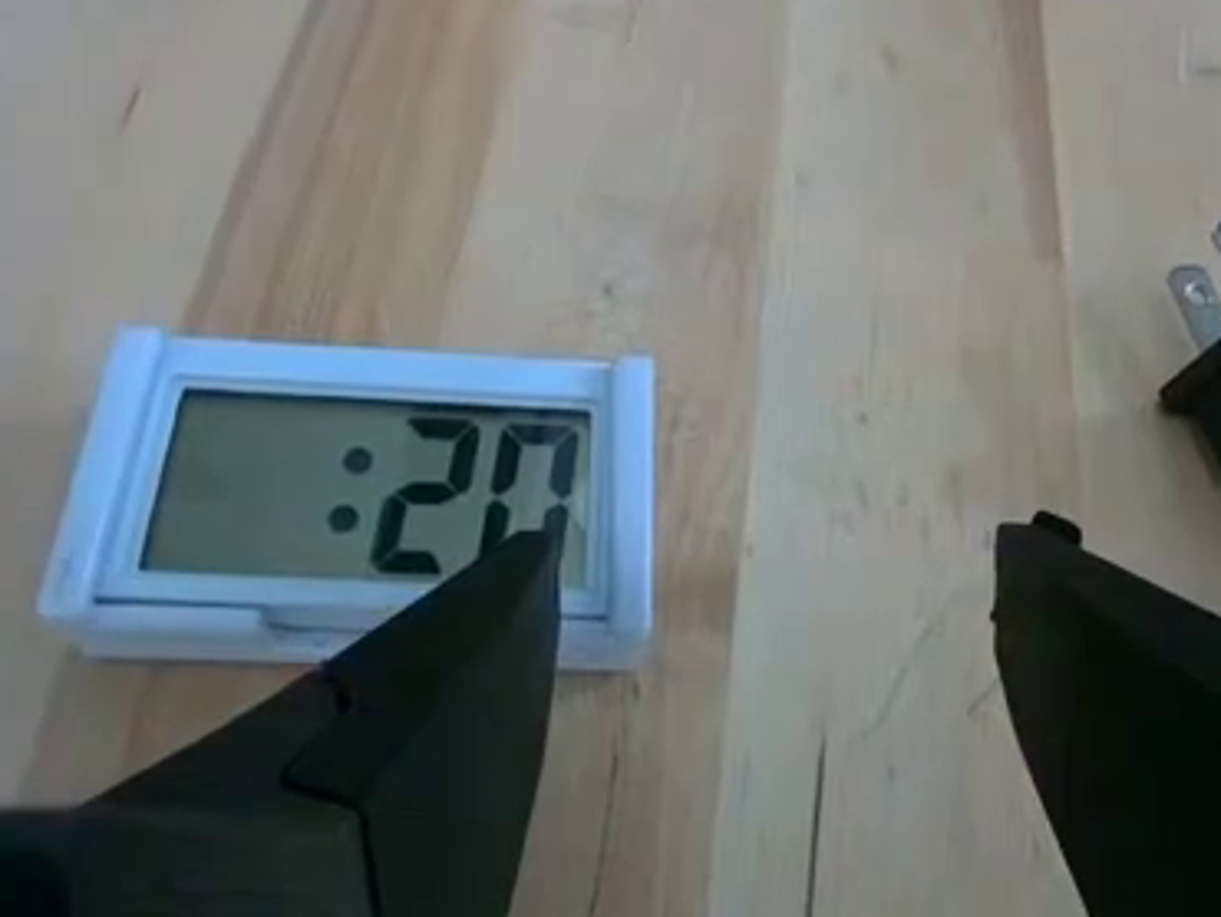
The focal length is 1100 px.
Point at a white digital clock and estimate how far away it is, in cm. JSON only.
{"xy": [301, 476], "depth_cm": 12.1}
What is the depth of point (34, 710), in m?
0.12
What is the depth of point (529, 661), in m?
0.09
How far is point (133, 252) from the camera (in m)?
0.14
